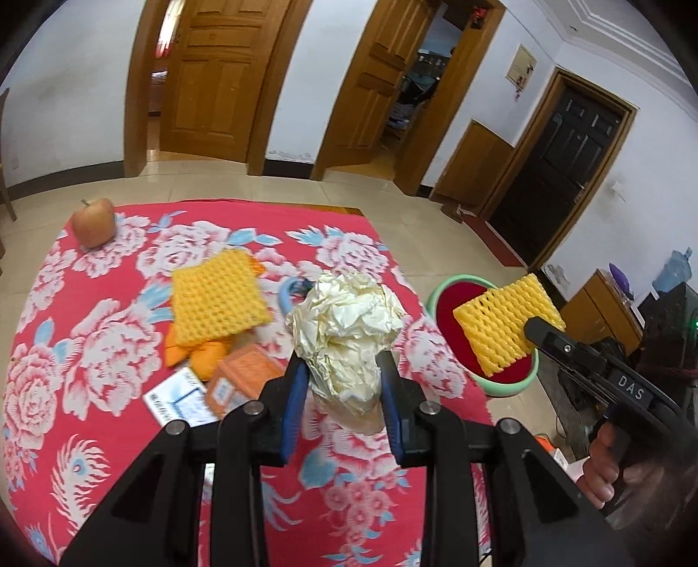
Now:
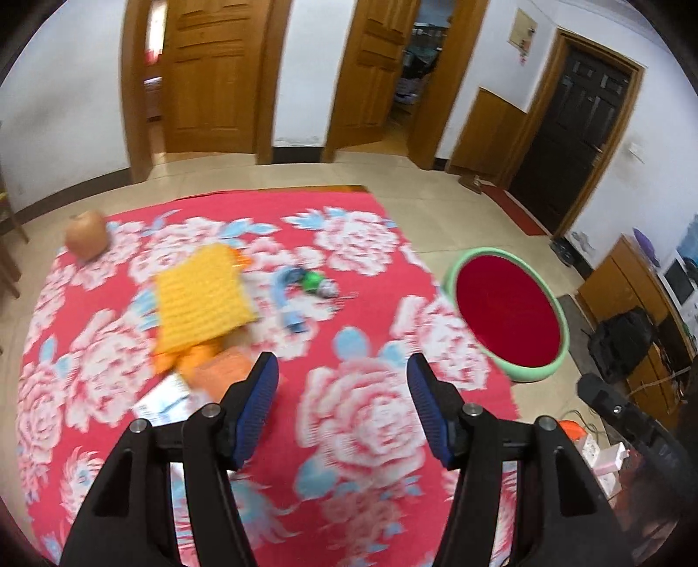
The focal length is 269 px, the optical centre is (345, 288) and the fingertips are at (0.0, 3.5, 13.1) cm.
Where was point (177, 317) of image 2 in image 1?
[191, 313]
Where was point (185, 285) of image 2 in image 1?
[201, 284]
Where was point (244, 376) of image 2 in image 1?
[274, 374]
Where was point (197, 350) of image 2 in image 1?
[209, 346]
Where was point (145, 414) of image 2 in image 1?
[155, 404]
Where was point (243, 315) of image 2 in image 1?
[257, 318]
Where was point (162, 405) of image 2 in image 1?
[174, 397]
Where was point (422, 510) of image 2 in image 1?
[410, 501]
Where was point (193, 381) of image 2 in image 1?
[204, 375]
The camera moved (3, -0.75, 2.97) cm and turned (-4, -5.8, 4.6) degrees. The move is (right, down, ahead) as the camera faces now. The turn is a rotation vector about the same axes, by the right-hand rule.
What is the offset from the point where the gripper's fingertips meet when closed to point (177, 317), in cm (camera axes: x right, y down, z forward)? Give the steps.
In image 1: (191, 313)
Lens distortion: too large to triangulate
Depth by eye ≈ 18.5 cm
Right of the camera ≈ -13.6 cm
Down from the camera ≈ 2.3 cm
From the fingertips = (right, down, depth) - fingertips = (-13.6, 2.3, 18.5) - (0.0, 3.5, 13.1) = (-13.6, -1.2, 5.4) cm
Between the fingers? no
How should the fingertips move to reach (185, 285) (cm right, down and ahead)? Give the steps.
In image 1: (201, 284)
Lens distortion: too large to triangulate
Depth by eye ≈ 19.2 cm
Right of the camera ≈ -13.1 cm
Down from the camera ≈ -0.2 cm
From the fingertips = (right, down, depth) - fingertips = (-13.1, -0.2, 19.2) - (0.0, 3.5, 13.1) = (-13.1, -3.7, 6.1) cm
Between the fingers? no
